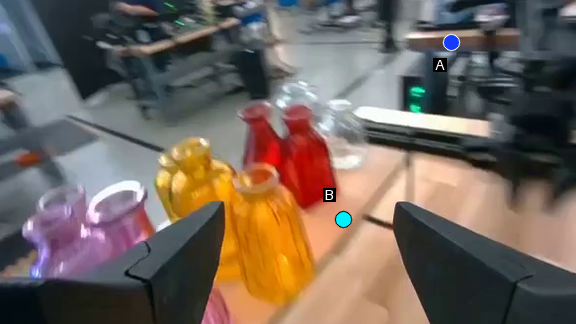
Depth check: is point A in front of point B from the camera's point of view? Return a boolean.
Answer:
False
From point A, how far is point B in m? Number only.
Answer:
1.48
